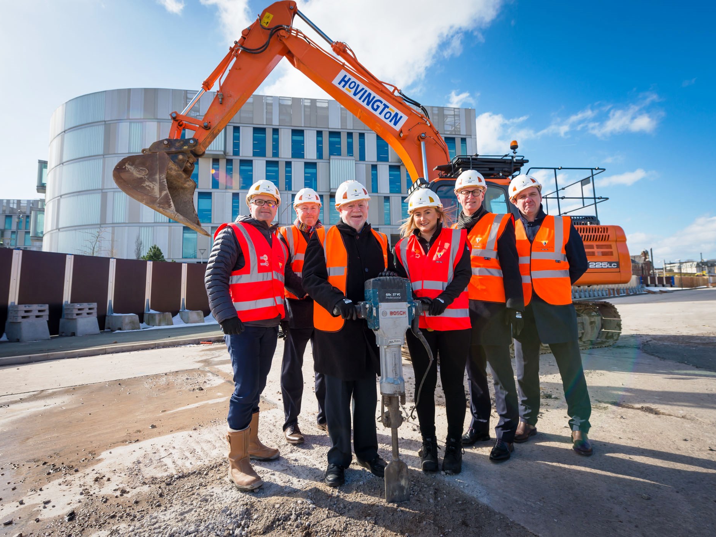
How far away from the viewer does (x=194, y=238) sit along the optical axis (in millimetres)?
30453

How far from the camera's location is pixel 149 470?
8.77 ft

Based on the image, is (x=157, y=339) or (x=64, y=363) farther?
(x=157, y=339)

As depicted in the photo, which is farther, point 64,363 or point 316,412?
point 64,363

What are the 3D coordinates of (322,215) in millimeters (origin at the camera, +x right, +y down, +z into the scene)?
(-3168, -4652, 32062)

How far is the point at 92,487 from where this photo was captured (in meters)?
2.44

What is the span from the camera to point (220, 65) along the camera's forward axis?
625 cm

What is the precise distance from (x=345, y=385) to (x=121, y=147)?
36.2 m

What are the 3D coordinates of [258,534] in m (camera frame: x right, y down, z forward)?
(-0.55, 1.47, 2.00)

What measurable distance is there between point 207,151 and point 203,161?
88cm

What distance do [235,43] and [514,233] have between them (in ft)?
19.2

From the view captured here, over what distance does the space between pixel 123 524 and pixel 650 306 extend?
2092cm

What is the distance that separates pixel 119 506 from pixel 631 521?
303cm

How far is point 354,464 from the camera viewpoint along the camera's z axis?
283 centimetres

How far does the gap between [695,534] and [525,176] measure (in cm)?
278

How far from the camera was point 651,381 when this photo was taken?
194 inches

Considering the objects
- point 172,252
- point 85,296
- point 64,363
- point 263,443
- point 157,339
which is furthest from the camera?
point 172,252

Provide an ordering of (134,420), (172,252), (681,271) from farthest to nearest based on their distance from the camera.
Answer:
1. (681,271)
2. (172,252)
3. (134,420)

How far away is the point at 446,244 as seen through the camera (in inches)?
113

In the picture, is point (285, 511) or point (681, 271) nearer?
point (285, 511)

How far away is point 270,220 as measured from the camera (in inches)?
125

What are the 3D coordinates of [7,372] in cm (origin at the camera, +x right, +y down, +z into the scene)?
(-600, 178, 605)

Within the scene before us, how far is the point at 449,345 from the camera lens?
282 centimetres
